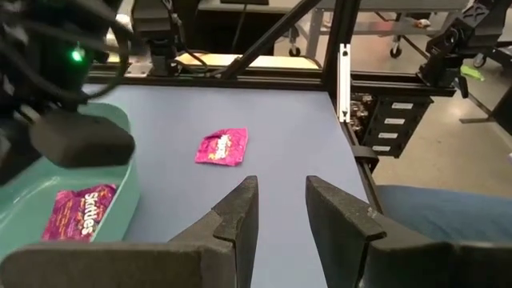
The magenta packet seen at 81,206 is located 31 cm from the end effector's fingertips.
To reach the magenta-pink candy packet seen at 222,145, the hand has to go left.
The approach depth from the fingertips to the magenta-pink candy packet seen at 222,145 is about 30 cm.
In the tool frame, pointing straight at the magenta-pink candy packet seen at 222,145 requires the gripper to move down.
